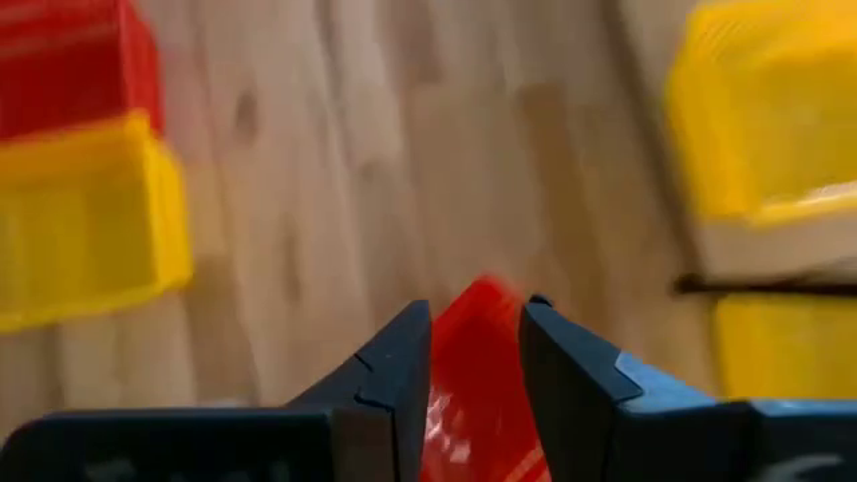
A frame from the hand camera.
The gripper-frame move from the fingertips to the red basket at [484, 447] is 0.018 meters to the right, 0.161 meters down and 0.115 meters forward.
The distance separating the yellow basket at [94, 220] from the fingertips is 0.326 meters.
